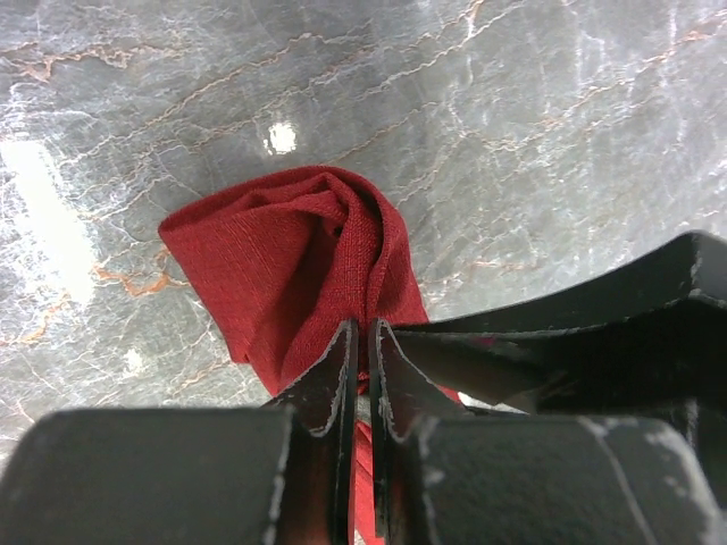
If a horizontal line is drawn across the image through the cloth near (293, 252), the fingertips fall below it.
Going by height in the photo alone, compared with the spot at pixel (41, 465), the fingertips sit higher.
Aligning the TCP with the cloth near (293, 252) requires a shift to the left.
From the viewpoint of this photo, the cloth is 16.5 cm away.
